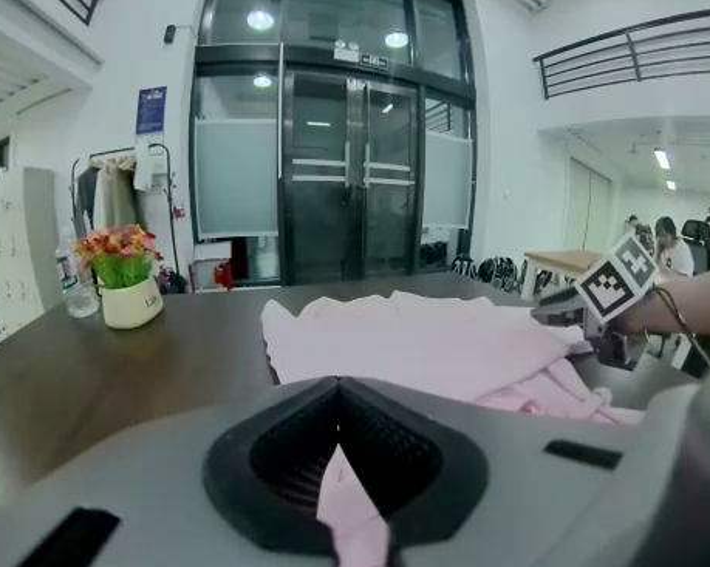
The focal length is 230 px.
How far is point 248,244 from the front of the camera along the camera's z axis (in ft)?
7.822

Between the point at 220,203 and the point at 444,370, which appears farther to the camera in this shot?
the point at 220,203

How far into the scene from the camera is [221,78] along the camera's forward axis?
1.676 m

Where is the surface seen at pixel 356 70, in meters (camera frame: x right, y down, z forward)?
(0.069, -2.340, 1.986)

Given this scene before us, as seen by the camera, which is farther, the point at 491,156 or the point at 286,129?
the point at 491,156

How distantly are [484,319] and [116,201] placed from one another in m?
2.238

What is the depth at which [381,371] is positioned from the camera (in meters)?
0.284

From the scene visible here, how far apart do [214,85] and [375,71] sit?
177.6 centimetres

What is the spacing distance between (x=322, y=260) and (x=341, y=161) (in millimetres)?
1132

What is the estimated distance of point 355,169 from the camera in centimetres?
240.7

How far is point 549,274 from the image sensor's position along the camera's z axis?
2650 mm

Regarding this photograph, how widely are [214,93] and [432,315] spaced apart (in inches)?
113.16

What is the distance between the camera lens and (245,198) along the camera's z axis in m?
2.183

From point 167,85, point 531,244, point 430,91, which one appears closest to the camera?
point 167,85

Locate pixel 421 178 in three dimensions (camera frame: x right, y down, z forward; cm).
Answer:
(83.2, -127.0, 265.8)

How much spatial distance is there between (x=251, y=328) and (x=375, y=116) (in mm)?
2757

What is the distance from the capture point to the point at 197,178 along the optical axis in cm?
195.5

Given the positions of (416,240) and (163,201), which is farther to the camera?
(416,240)

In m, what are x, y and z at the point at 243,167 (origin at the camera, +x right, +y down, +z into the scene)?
(-1.141, -1.194, 2.074)

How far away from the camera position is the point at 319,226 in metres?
2.495

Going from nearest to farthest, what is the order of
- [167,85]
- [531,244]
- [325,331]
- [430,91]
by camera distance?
1. [325,331]
2. [167,85]
3. [430,91]
4. [531,244]

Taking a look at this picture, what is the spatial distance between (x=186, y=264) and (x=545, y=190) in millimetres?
5021

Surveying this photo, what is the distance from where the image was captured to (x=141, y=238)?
1.089ft
